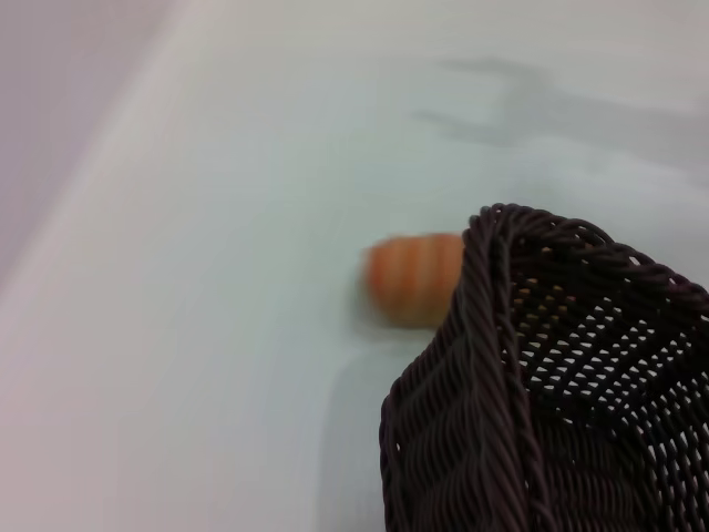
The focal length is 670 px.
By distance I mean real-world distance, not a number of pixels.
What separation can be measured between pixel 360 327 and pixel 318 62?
251 millimetres

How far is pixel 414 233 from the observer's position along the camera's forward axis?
1.504 ft

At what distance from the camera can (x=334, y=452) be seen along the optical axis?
382 millimetres

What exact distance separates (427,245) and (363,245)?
0.185ft

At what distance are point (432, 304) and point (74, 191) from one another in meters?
0.269

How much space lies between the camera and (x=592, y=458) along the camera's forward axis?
1.195 feet

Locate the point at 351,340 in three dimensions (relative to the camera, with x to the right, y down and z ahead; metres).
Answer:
(0.003, 0.045, 0.418)

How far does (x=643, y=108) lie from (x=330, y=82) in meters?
0.239

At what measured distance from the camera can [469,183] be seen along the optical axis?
18.89 inches

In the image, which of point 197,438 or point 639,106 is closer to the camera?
point 197,438

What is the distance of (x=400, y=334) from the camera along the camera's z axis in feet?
1.379

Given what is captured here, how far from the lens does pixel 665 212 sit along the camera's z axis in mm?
460

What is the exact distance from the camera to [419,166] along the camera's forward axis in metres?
0.490

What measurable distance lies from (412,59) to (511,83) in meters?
0.082

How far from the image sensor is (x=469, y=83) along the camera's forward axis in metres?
0.533

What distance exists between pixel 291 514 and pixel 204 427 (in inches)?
2.88

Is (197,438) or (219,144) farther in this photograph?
(219,144)

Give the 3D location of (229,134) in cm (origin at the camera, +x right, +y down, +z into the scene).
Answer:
(-9.1, -10.4, 52.4)

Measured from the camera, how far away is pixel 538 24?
1.858 feet

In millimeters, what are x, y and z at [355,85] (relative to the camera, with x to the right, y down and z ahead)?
(6, -147, 543)
